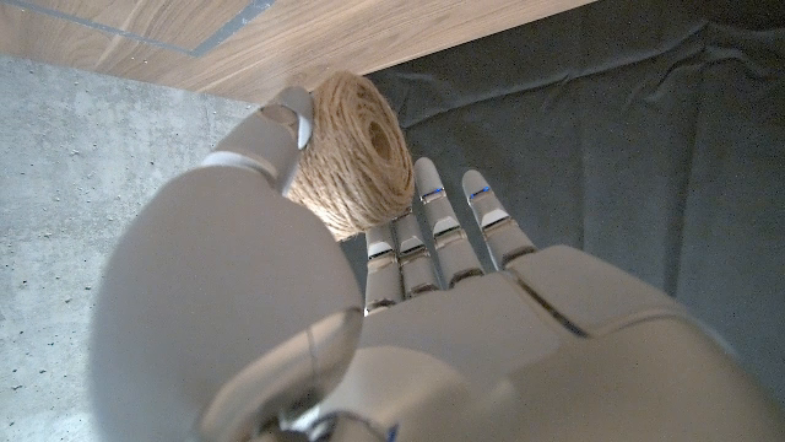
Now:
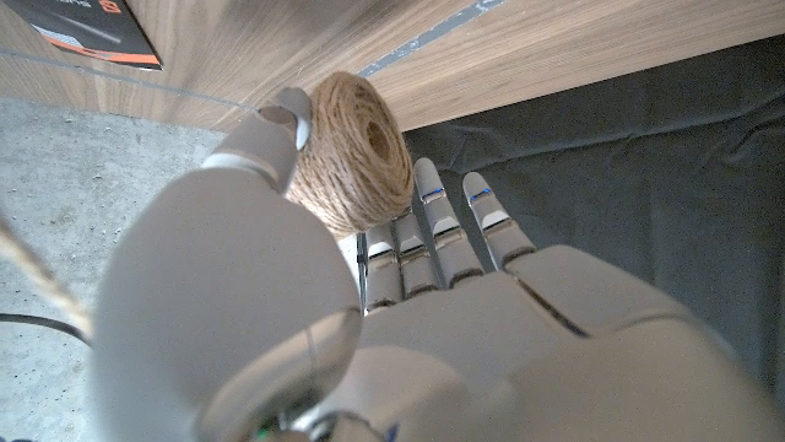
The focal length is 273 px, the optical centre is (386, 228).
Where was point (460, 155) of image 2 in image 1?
[404, 105]
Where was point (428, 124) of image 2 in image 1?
[370, 71]
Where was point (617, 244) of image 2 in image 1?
[552, 189]
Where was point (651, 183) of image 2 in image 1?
[583, 125]
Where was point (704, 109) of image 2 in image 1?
[631, 47]
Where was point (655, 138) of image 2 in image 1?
[588, 78]
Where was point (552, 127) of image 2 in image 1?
[493, 70]
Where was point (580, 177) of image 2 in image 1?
[520, 123]
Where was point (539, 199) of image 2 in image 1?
[481, 149]
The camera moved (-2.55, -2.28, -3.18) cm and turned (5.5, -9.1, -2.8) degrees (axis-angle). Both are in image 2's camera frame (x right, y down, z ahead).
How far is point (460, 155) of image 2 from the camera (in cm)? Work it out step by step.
Match in image 1: (404, 105)
Lens distortion: small, but non-square pixels can throw off triangulation
Depth ≈ 56.7 cm
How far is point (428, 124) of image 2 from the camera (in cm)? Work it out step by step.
Match in image 1: (370, 71)
Lens distortion: small, but non-square pixels can throw off triangulation
Depth ≈ 60.3 cm
